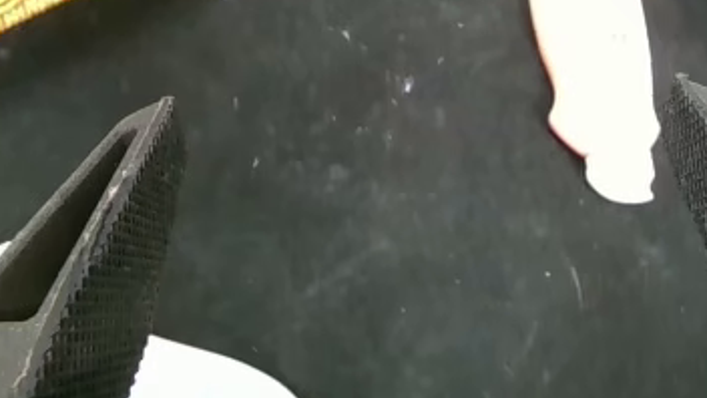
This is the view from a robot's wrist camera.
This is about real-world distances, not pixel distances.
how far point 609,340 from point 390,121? 13.1cm.
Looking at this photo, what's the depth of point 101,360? 8.5cm.
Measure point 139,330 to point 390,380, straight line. 16.6cm.
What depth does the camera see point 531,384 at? 26.5cm.
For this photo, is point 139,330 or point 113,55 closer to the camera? Point 139,330.
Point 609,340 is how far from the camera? 27.8cm.
